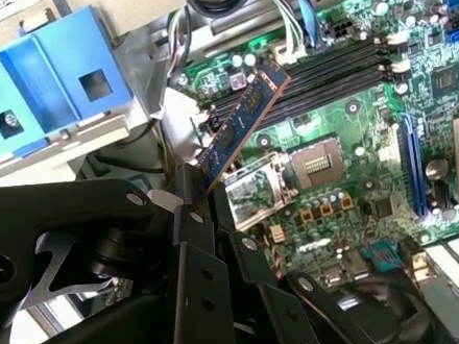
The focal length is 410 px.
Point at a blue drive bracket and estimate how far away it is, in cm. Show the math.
Pixel: (56, 77)
Opposite edges: (4, 47), (46, 133)
Apparent size = √((46 - 4)² + (133 - 47)²) = 96 px
Physical size ≈ 3.8 cm
Depth = focal length · physical size / apparent size = 410 · 3.8 / 96 = 16.2 cm
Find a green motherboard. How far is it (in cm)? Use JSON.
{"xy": [331, 179], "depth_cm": 36.0}
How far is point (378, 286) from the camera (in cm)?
34.6
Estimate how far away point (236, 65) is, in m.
0.30
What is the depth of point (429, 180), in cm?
36.5
